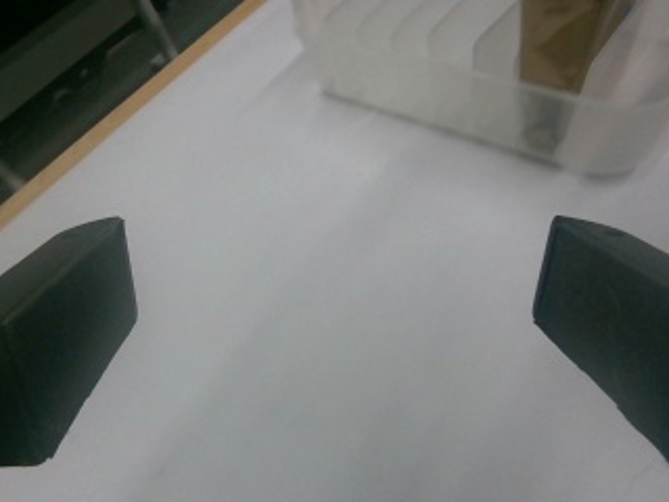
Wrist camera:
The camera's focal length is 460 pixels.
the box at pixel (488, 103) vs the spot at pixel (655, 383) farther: The box at pixel (488, 103).
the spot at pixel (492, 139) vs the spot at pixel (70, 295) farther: The spot at pixel (492, 139).
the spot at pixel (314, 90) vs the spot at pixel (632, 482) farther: The spot at pixel (314, 90).
